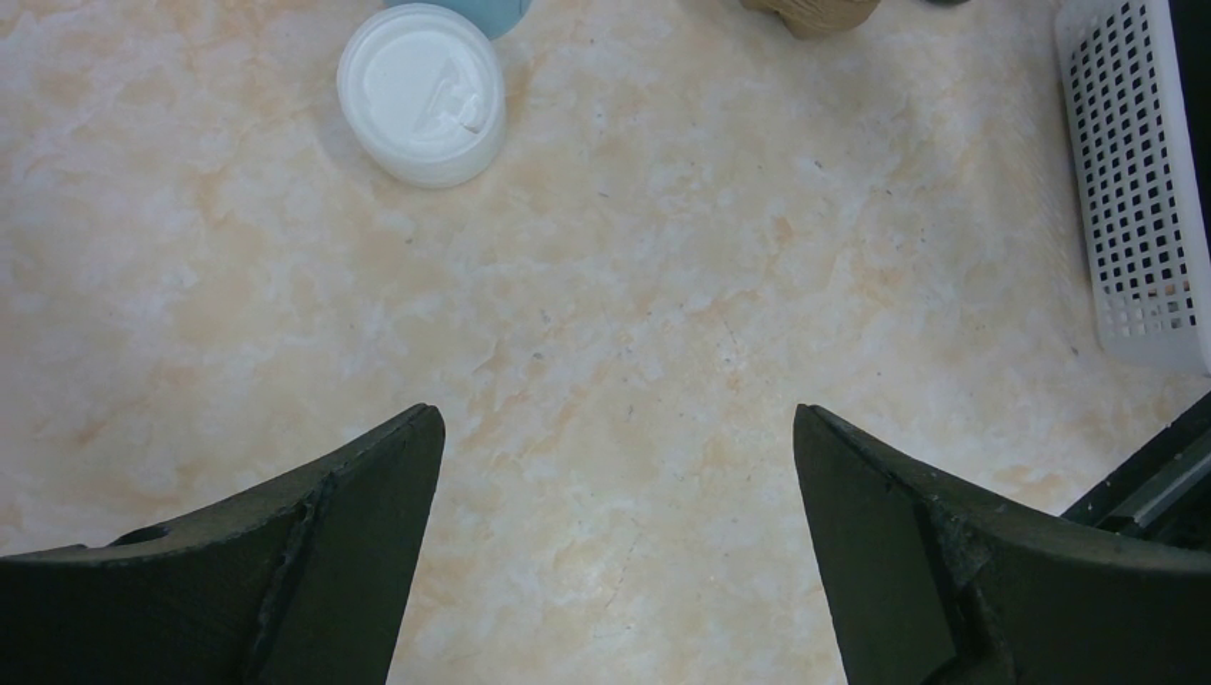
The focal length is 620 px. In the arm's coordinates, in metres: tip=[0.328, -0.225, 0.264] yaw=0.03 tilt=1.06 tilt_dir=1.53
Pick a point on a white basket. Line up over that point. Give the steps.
White basket: pixel (1146, 239)
Where the gripper would land: (564, 443)
Gap right in the image ≈ 0.372 m
Gap up in the image ≈ 0.131 m
Image right, in the arm's axes = (cos(yaw), sin(yaw)) = (cos(0.03), sin(0.03)) = (1.000, 0.030)
Image up, in the arm's axes = (-sin(yaw), cos(yaw)) = (-0.030, 1.000)
Move = gap right * image right + gap up * image up = 0.372 * (1.000, 0.030) + 0.131 * (-0.030, 1.000) = (0.368, 0.142) m
Target = tip + move = (0.328, -0.225) + (0.368, 0.142) = (0.696, -0.083) m
Distance to move = sqrt(0.368^2 + 0.142^2) = 0.394 m
Lined up to begin with (within 0.02 m)? 0.394 >= 0.02, so no
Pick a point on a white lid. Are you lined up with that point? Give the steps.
White lid: pixel (417, 77)
Where the gripper would land: (564, 443)
Gap right in the image ≈ -0.091 m
Gap up in the image ≈ 0.205 m
Image right, in the arm's axes = (cos(yaw), sin(yaw)) = (cos(0.03), sin(0.03)) = (1.000, 0.030)
Image up, in the arm's axes = (-sin(yaw), cos(yaw)) = (-0.030, 1.000)
Move = gap right * image right + gap up * image up = -0.091 * (1.000, 0.030) + 0.205 * (-0.030, 1.000) = (-0.097, 0.202) m
Target = tip + move = (0.328, -0.225) + (-0.097, 0.202) = (0.231, -0.023) m
Distance to move = sqrt((-0.097)^2 + 0.202^2) = 0.224 m
Lined up (within 0.02 m)? 0.224 >= 0.02, so no
